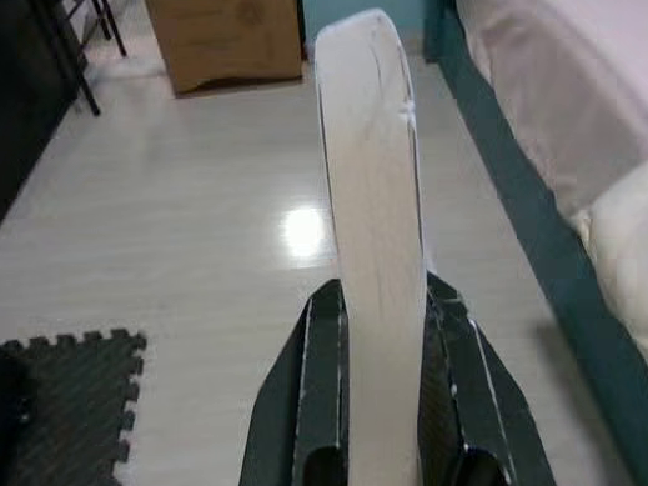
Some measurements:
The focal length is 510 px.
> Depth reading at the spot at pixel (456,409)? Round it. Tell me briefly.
It's about 3 inches away.
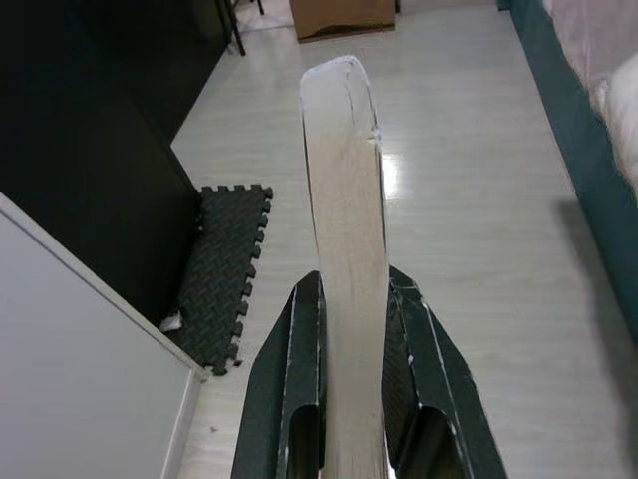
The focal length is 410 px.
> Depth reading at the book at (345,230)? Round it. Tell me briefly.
It's about 3 inches away.
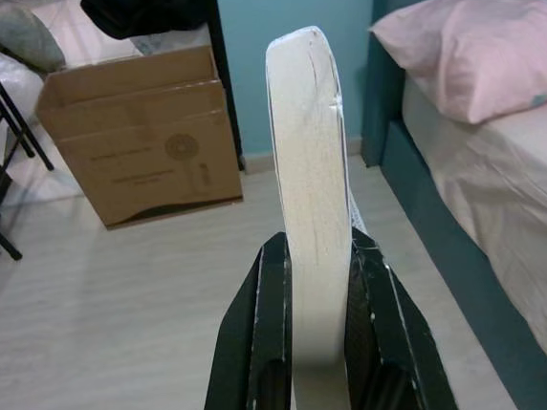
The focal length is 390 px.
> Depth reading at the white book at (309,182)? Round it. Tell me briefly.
It's about 3 inches away.
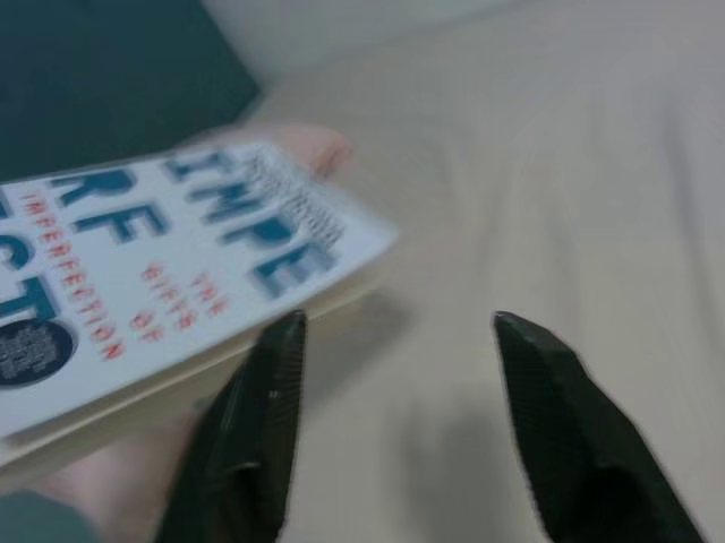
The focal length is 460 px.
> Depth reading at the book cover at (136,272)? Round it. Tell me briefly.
It's about 9 inches away.
